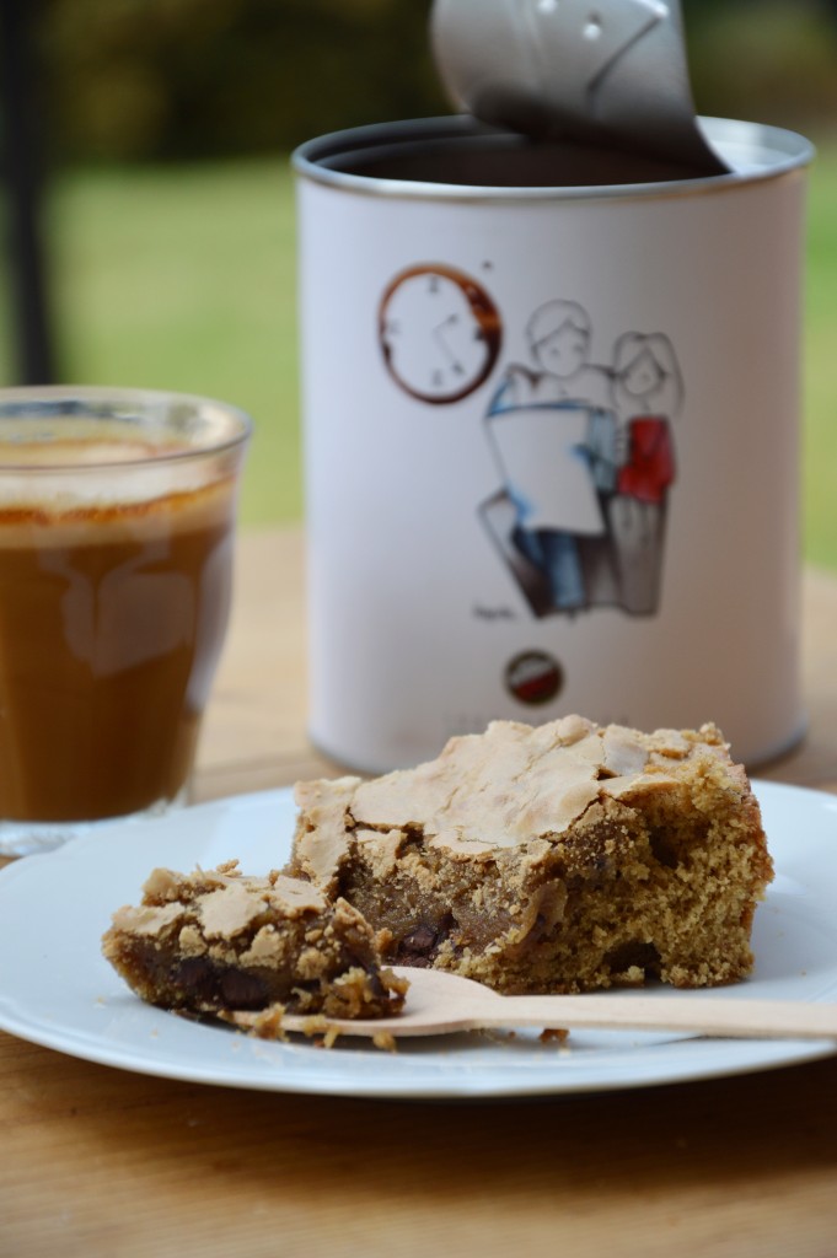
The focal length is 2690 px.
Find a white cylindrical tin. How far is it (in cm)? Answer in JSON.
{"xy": [552, 434], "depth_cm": 57.0}
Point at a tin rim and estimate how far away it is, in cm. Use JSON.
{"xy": [454, 129], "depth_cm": 63.3}
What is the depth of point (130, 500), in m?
0.571
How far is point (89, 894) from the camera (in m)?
0.513
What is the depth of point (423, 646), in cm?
59.5
